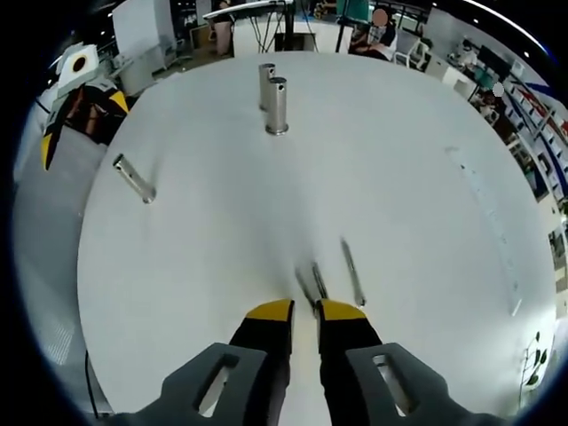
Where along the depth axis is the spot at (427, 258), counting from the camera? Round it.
The depth is 14 centimetres.
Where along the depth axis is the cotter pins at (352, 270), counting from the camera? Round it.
The depth is 14 centimetres.
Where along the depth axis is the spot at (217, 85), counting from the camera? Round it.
The depth is 26 centimetres.
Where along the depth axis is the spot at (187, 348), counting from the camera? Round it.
The depth is 10 centimetres.
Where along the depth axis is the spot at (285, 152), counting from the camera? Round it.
The depth is 19 centimetres.
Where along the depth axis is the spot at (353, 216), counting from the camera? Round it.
The depth is 16 centimetres.
